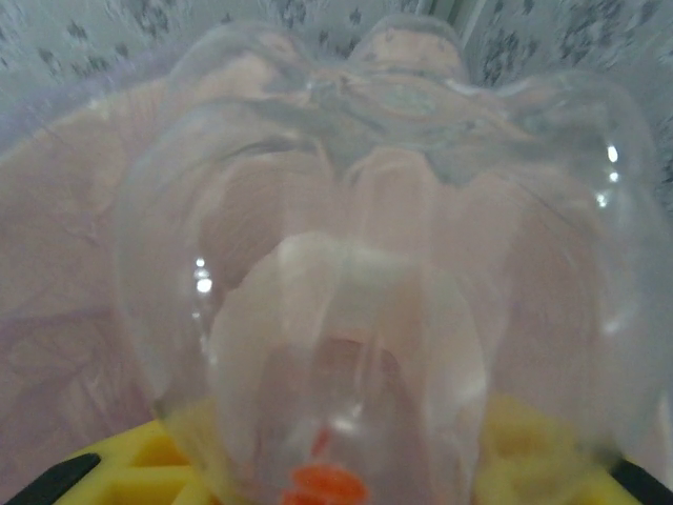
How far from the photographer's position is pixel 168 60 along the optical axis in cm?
35.7

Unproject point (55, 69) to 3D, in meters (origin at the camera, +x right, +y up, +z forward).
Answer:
(-0.233, 0.151, 0.335)

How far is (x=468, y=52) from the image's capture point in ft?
1.27

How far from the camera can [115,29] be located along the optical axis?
32.2cm

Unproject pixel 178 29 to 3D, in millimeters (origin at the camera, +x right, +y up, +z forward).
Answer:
(-133, 185, 338)

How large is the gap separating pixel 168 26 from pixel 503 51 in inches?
11.01

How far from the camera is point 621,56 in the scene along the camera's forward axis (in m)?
0.26

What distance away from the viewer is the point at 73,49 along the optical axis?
32.6 cm

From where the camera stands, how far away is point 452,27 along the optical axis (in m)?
0.38

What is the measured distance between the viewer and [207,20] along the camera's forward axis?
1.110ft

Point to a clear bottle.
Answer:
[347, 263]

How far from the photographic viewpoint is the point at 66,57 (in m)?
0.33
